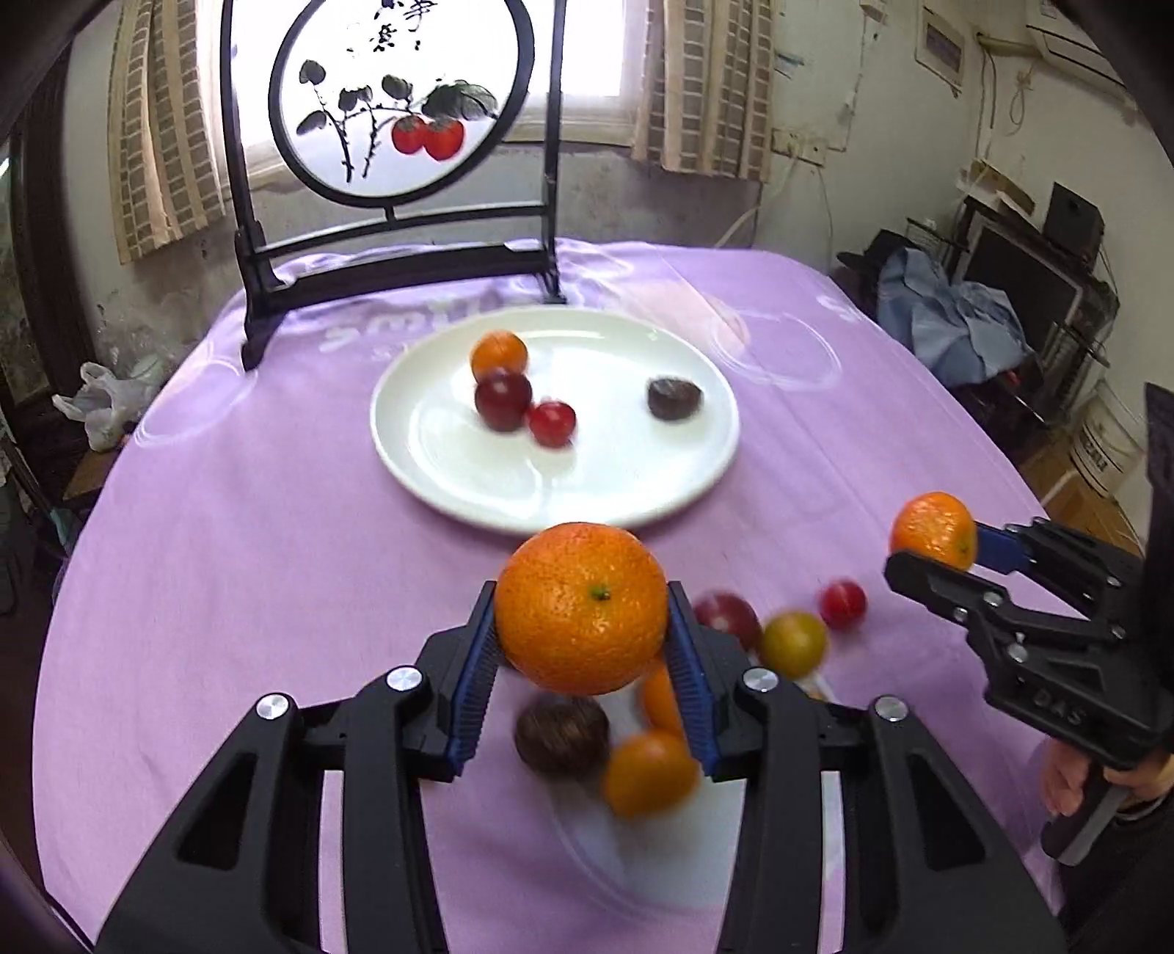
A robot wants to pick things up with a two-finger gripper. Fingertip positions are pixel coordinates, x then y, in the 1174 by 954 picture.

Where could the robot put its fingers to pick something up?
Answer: [[497, 451], [549, 393]]

